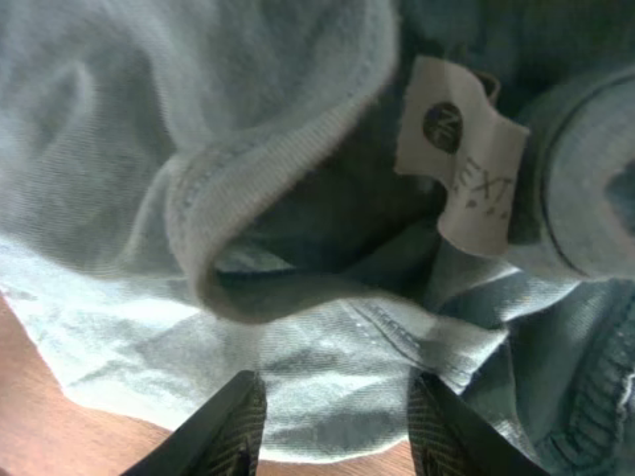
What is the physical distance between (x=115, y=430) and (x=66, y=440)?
2.03 inches

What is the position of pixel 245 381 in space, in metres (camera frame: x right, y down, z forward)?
(-0.014, 0.029, 0.086)

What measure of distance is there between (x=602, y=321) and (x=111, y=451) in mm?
261

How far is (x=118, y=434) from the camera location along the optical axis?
9.30 inches

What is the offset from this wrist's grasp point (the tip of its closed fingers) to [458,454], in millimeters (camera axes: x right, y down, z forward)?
(17, -3, -33)

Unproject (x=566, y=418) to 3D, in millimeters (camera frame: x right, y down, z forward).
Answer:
(56, 40, 93)

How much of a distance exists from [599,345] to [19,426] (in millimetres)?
322

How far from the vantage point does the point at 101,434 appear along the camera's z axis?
243 millimetres

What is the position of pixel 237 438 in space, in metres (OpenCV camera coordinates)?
(-0.014, 0.035, 0.075)

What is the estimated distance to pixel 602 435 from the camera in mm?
86

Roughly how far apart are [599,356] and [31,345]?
9.81 inches

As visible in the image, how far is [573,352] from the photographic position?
0.091m

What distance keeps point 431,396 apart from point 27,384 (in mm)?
253

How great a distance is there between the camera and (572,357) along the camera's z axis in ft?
0.299

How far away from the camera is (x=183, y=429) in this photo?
0.067m

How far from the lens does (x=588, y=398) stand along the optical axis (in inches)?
3.49

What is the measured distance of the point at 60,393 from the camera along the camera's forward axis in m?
0.237

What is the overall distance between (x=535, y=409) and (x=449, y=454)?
0.042m

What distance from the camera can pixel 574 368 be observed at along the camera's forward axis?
3.59 inches
